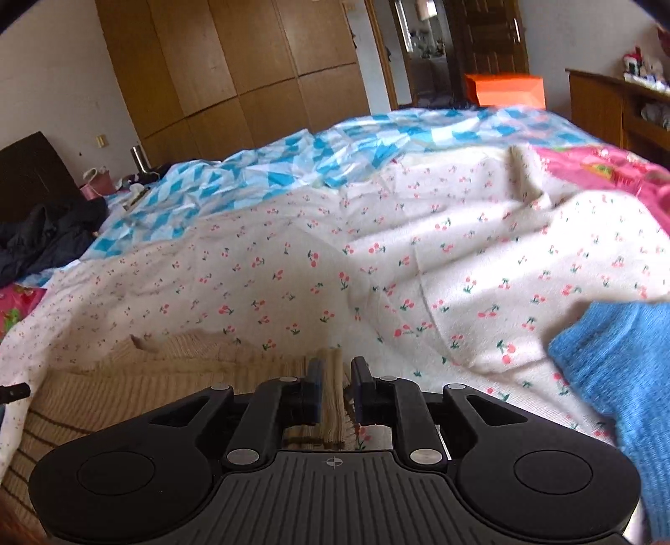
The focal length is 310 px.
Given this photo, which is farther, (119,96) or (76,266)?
(119,96)

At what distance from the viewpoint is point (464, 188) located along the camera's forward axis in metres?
0.405

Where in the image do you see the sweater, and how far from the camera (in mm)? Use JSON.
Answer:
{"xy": [138, 372], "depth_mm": 241}

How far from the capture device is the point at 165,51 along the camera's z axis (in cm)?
145.7

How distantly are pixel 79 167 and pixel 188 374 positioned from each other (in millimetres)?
1831

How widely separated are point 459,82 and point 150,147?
3.124m

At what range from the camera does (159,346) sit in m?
0.249

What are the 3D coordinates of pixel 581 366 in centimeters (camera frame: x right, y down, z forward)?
(14.9, 4.7, 14.1)

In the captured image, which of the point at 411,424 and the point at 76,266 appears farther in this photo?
the point at 76,266

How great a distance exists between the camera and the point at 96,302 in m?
0.428

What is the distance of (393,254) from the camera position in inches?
12.89

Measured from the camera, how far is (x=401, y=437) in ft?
0.210

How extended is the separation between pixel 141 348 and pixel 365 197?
0.353 m

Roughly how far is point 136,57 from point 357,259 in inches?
96.38

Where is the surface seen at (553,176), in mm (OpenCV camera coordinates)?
(336, -174, 373)

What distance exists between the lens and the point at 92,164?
133.8 cm

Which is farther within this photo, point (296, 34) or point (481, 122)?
point (296, 34)

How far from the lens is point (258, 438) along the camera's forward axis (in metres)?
0.062
